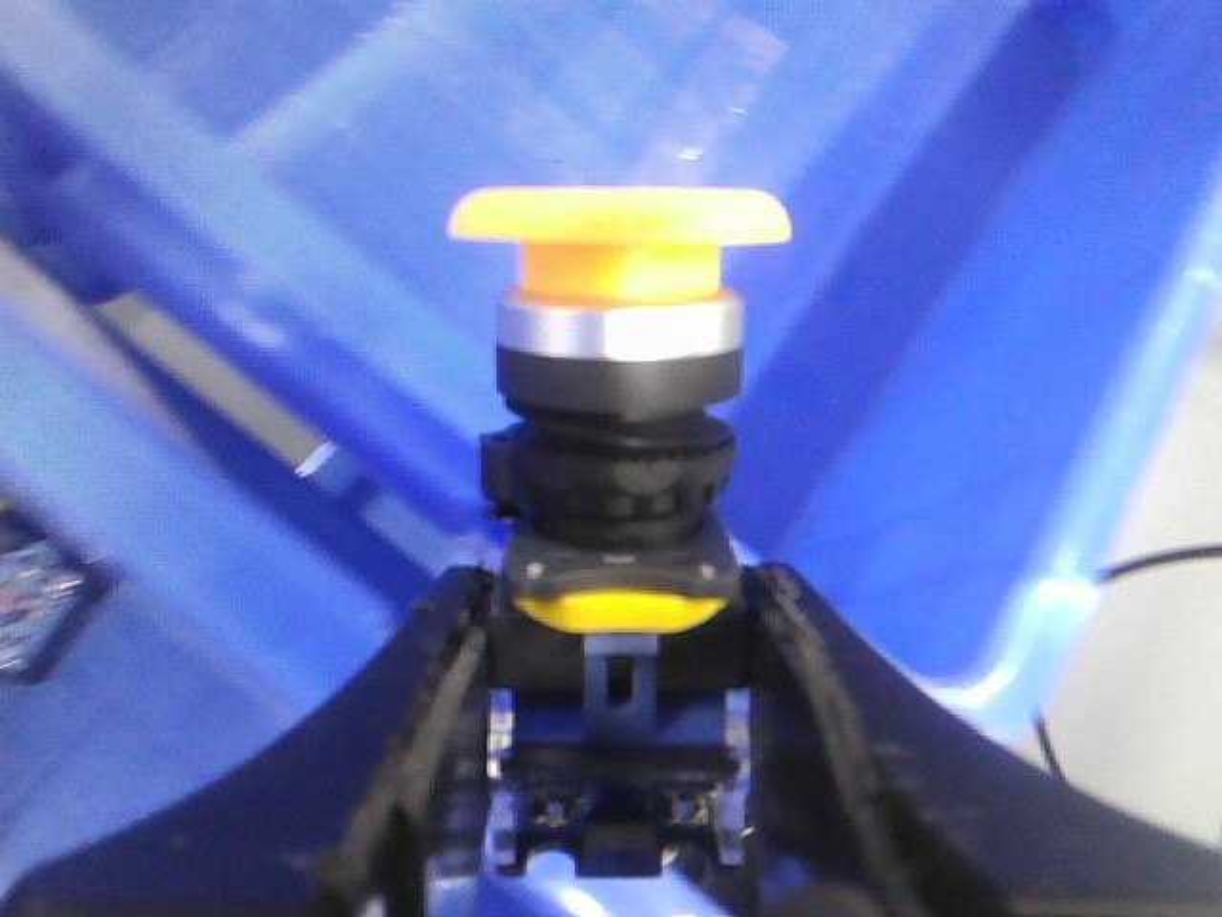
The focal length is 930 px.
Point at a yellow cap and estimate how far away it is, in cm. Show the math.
Location: (600, 247)
Edges: (620, 188), (621, 304)
Size in pixels = √((621 − 620)² + (304 − 188)²) = 116 px
Real size ≈ 1.2 cm
Depth = focal length × real size / size in pixels = 930 × 1.2 / 116 = 9.6 cm
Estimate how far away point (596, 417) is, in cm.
9.7
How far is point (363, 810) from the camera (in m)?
0.063
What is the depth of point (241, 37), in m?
0.361
